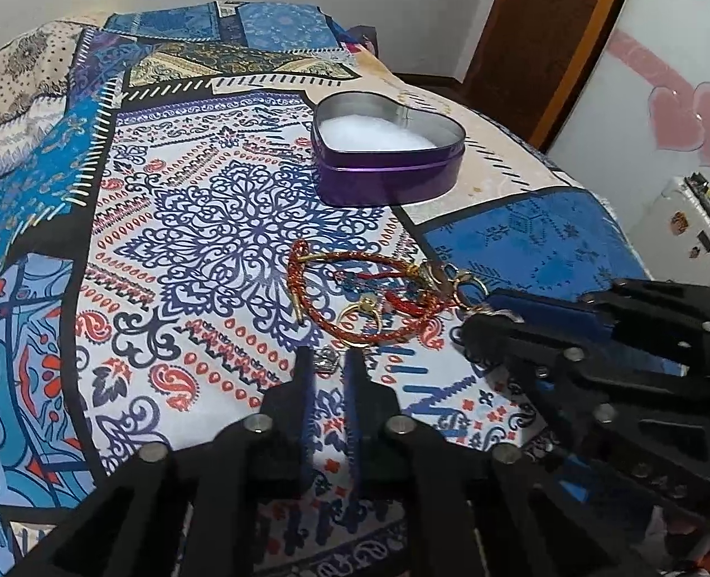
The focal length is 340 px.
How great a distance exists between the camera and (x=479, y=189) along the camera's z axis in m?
0.211

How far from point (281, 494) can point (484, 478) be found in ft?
0.146

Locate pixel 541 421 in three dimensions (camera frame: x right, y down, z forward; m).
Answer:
(0.078, 0.055, 0.119)

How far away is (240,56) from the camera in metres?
0.284

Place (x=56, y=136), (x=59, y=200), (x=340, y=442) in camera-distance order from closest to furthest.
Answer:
(x=340, y=442) < (x=59, y=200) < (x=56, y=136)

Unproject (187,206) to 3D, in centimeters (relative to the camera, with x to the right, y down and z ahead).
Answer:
(-9.4, -4.6, 17.4)

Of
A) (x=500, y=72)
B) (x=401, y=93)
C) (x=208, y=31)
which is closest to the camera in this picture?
(x=401, y=93)

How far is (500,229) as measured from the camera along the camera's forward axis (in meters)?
0.190

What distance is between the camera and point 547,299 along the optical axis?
129mm

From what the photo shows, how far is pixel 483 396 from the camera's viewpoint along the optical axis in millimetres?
128

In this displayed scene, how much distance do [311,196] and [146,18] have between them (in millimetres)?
727

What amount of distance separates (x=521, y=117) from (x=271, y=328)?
205.7cm

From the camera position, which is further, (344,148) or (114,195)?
(344,148)

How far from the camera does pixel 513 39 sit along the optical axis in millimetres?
1433

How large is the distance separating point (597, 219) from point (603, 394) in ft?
0.661

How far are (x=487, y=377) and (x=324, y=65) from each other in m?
0.350

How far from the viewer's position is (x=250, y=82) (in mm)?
262

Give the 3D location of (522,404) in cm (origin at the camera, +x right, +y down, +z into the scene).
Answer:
(7.0, 4.8, 12.5)

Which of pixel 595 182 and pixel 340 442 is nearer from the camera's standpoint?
pixel 340 442

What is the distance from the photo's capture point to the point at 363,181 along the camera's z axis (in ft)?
0.582

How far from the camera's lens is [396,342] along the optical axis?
5.60 inches

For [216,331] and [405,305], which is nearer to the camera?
[216,331]

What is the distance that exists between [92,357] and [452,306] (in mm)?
151
